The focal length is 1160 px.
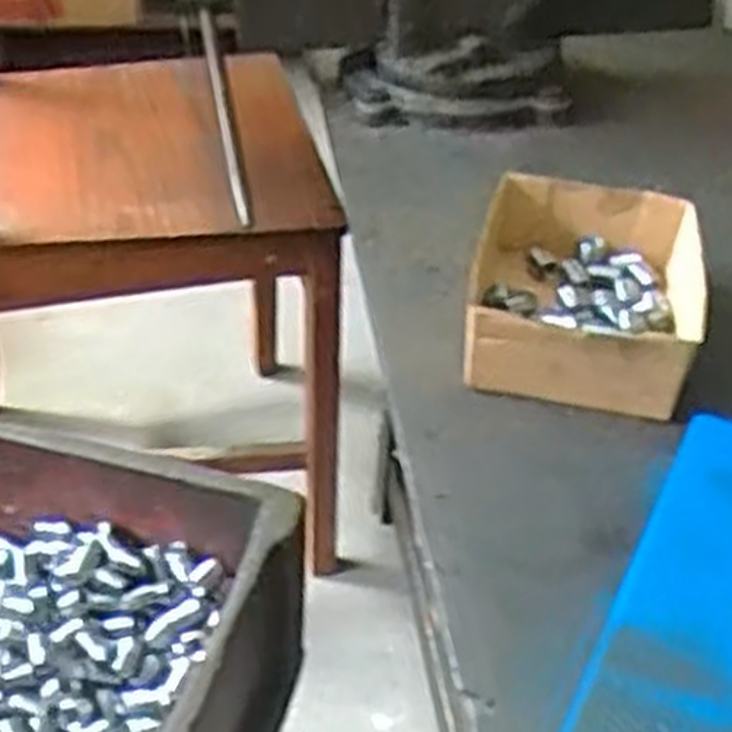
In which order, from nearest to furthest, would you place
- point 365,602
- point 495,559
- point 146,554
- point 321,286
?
point 495,559 → point 146,554 → point 321,286 → point 365,602

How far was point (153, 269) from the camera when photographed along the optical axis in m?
1.06

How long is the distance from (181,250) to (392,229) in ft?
1.00

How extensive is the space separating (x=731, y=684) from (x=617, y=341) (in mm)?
204

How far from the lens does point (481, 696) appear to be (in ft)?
1.63

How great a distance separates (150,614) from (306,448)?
57.4cm

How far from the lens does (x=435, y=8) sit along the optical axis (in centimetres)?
90.3

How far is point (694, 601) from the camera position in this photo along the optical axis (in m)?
0.50

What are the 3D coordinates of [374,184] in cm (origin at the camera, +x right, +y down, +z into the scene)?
(0.6, -13.0, 83.5)

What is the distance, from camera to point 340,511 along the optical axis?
4.430ft

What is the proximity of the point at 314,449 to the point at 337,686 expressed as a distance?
24.8cm

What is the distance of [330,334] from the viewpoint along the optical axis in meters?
1.16

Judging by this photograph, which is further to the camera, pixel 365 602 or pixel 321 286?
pixel 365 602

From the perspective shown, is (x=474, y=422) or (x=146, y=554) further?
(x=146, y=554)

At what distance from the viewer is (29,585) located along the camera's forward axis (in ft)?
2.24

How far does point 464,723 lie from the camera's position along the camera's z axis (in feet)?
1.61

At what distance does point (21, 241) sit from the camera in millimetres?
1019

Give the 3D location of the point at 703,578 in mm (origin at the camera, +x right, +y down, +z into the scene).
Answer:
(148, 93, 515)

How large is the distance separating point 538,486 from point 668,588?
0.345 ft

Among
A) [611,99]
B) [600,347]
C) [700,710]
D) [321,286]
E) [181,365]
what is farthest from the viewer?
[181,365]

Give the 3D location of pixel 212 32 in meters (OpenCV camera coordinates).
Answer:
(-0.126, -0.273, 0.950)

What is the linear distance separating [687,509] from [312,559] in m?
0.79

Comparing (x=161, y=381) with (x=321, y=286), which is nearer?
(x=321, y=286)
